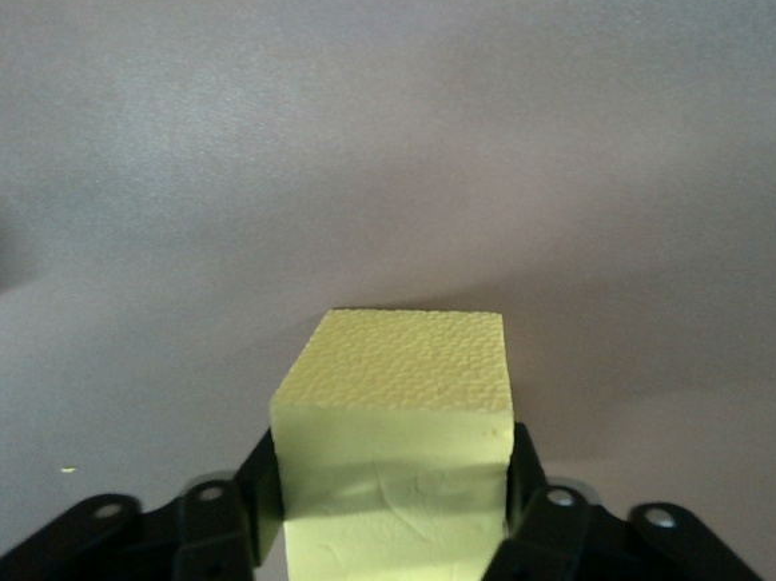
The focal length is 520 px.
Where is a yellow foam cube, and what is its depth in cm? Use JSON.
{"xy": [393, 413], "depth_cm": 12.4}
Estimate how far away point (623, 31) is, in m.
0.14
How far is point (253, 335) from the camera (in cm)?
18.6
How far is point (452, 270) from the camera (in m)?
0.17
